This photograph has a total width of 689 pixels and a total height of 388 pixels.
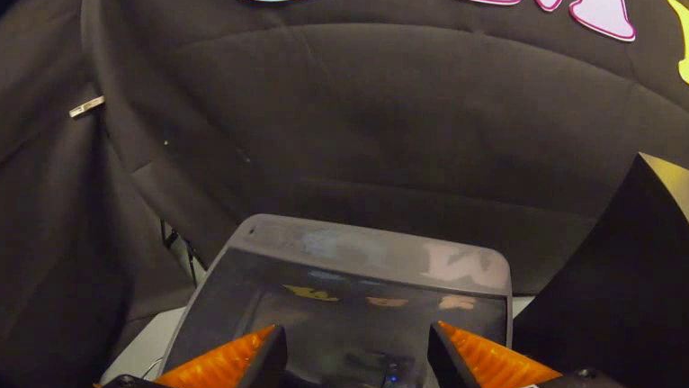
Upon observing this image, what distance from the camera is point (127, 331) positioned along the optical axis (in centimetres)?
92.3

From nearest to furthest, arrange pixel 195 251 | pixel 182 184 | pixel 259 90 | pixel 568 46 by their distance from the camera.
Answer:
pixel 568 46 < pixel 259 90 < pixel 182 184 < pixel 195 251

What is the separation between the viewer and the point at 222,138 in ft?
1.99

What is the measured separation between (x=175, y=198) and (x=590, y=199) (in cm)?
107.3

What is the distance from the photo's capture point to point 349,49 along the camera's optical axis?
1.398 ft

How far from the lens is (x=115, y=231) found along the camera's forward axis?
76.1cm

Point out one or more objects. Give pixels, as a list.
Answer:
- small grey top-loading washing machine [351, 304]

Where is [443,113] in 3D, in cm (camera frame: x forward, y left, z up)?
(45.5, -16.2, 15.5)

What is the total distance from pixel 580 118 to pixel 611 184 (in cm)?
18.7

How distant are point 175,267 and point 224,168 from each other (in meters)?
0.67

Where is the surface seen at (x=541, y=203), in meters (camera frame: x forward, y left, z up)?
(0.491, -0.389, -0.013)

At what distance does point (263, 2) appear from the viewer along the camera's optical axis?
392 millimetres

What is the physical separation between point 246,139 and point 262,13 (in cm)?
30.1

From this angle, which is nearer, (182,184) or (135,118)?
(135,118)

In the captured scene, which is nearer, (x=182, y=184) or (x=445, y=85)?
(x=445, y=85)

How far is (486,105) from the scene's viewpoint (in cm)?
42.4

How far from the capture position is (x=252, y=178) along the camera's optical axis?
65.8cm

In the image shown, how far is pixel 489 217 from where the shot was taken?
55.1 centimetres
